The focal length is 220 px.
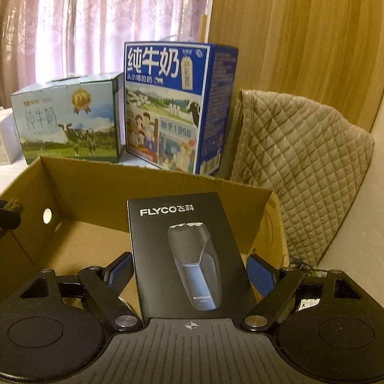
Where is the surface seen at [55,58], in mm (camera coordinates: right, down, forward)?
(-921, -924, 1089)

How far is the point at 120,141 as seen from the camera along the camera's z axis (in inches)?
19.68

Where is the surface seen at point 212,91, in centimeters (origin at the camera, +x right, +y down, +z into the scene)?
(3.5, -16.9, 34.5)

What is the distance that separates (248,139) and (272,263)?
0.342 metres

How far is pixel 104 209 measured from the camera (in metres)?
0.317

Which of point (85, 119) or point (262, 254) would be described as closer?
point (262, 254)

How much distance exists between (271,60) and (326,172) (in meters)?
0.315

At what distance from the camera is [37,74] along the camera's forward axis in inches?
44.93

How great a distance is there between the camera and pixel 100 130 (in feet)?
1.449

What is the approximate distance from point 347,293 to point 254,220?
0.216 m

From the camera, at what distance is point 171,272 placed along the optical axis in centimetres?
12.5

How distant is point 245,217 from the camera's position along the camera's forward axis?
281 millimetres

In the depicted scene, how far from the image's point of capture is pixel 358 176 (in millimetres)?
495

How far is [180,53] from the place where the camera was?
32.5cm

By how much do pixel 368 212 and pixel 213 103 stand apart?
51.7 centimetres

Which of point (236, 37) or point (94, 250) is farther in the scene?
point (236, 37)

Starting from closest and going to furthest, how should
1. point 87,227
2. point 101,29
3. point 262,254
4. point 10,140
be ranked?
point 262,254
point 87,227
point 10,140
point 101,29

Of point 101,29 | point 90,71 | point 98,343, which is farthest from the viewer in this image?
point 90,71

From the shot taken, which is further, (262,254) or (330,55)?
(330,55)

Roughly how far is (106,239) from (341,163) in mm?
573

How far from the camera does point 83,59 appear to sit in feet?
3.660

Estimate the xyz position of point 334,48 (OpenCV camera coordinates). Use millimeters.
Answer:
(340, -352, 366)

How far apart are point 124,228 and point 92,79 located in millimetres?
311
